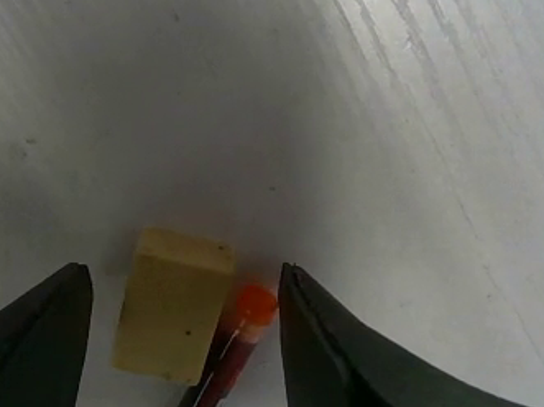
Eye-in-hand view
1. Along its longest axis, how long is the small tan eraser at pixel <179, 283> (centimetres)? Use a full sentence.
The real-world length of the small tan eraser at pixel <179, 283> comes to approximately 3.3 cm.
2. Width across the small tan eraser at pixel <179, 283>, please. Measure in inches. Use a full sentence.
Edge to edge, the small tan eraser at pixel <179, 283> spans 0.8 in.
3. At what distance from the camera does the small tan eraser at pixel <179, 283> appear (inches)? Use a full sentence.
The small tan eraser at pixel <179, 283> is at a depth of 5.5 in.
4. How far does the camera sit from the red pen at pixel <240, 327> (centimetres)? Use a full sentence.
The range from the camera to the red pen at pixel <240, 327> is 15.4 cm.
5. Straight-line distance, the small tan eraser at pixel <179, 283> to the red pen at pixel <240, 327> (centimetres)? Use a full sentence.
The direct distance between the small tan eraser at pixel <179, 283> and the red pen at pixel <240, 327> works out to 2.3 cm.
